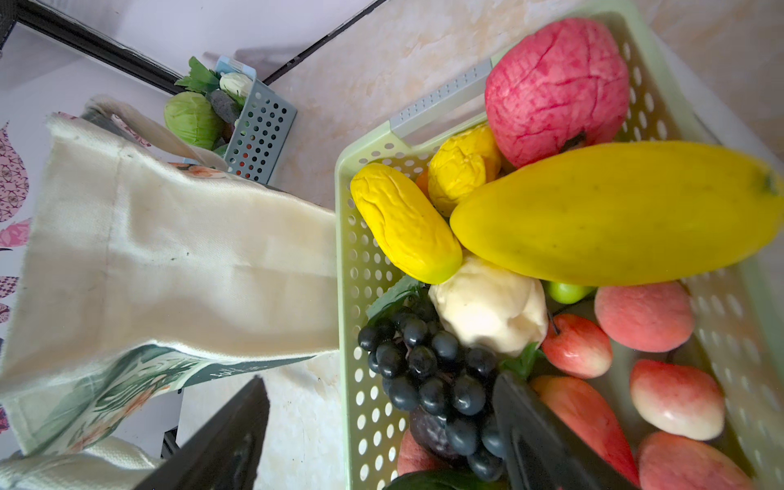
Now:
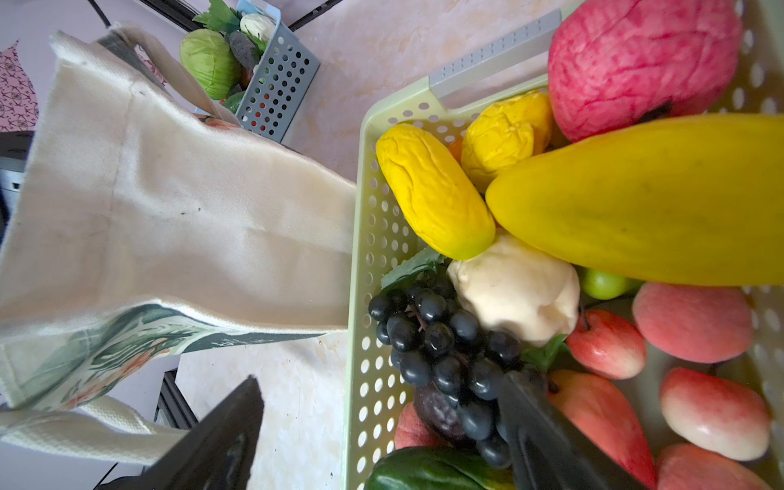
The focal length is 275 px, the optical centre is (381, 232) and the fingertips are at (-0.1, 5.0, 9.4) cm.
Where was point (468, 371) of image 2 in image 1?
[451, 389]
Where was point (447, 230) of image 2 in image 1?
[419, 258]
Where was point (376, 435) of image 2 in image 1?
[378, 466]
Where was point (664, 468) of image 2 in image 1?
[642, 458]
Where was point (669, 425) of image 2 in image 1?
[641, 415]
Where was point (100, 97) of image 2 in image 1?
[91, 164]
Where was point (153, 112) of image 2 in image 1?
[140, 171]
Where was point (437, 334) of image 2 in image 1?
[419, 357]
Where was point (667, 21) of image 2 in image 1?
[566, 70]
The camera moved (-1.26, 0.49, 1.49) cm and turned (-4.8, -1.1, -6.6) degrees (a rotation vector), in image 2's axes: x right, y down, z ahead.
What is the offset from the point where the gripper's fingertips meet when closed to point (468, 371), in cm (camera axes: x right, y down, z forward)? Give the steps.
In image 1: (451, 389)
Lens distortion: small
Corrected for the turn = (451, 389) rotated by (4.8, 1.1, 6.6) degrees = (437, 367)
Parallax in x = 437 - 468 = -31 px
Pixels from centre = 437 - 381 = 56 px
Depth = (focal length * move right - pixels from centre * move ahead) / parallax = (275 * (-1.26) - 56 * 1.49) / (-31) = (-346.5 - 83.44) / (-31) = -429.94 / (-31) = 13.9 cm
Right of the camera ~ 4.4 cm
Down from the camera ~ 6.5 cm
From the fingertips = (right, down, depth) - fingertips = (4.4, 6.5, 13.9) - (-0.1, 5.0, 9.4) = (4.5, 1.5, 4.5) cm
Would the fingertips close on that exact spot? no
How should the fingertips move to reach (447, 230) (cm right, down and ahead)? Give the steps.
In image 1: (419, 258)
Lens distortion: small
Corrected for the turn = (419, 258) rotated by (4.8, 1.1, 6.6) degrees = (422, 239)
Parallax in x = 422 - 447 = -25 px
Pixels from centre = 422 - 381 = 41 px
Depth = (focal length * move right - pixels from centre * move ahead) / parallax = (275 * (-1.26) - 41 * 1.49) / (-25) = (-346.5 - 61.09) / (-25) = -407.59 / (-25) = 16.3 cm
Right of the camera = (x - centre x) * depth / focal length = (447 - 381) * 16.3 / 275 = 3.9 cm
Down from the camera = (y - centre y) * depth / focal length = (230 - 232) * 16.3 / 275 = -0.1 cm
From the fingertips = (right, down, depth) - fingertips = (3.9, -0.1, 16.3) - (-0.1, 5.0, 9.4) = (4.0, -5.1, 6.9) cm
Would the fingertips close on that exact spot? no
